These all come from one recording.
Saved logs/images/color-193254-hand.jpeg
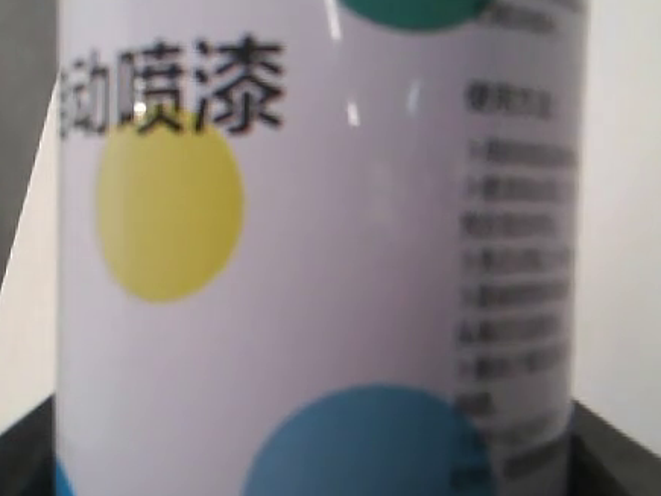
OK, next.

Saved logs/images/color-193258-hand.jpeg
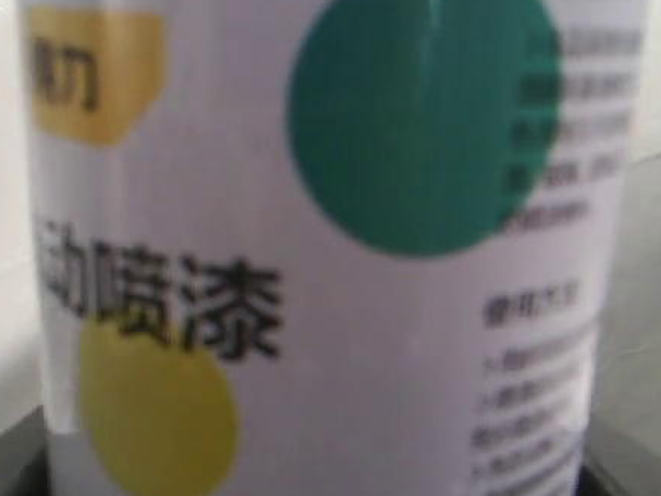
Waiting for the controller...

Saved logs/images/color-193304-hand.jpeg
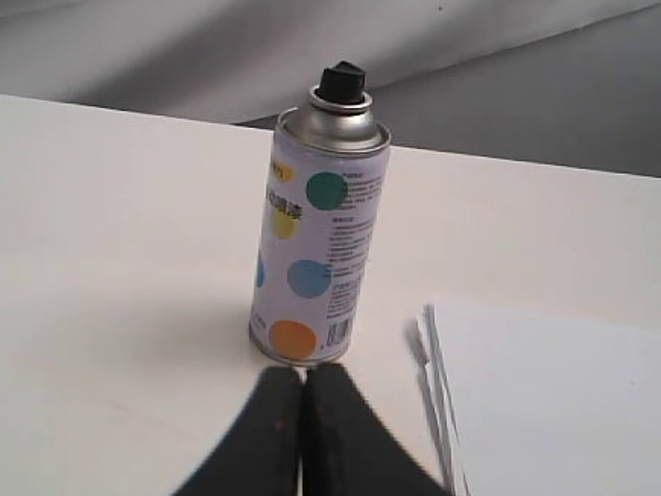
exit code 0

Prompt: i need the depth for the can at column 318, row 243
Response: 0.375m

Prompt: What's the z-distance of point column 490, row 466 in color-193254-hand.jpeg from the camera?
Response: 0.077m

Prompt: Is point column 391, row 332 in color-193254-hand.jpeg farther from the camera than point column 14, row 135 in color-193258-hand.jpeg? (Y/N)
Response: N

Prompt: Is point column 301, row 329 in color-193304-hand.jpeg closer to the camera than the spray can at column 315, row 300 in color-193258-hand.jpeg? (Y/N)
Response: N

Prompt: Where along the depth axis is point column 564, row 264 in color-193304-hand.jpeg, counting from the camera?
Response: 0.557m

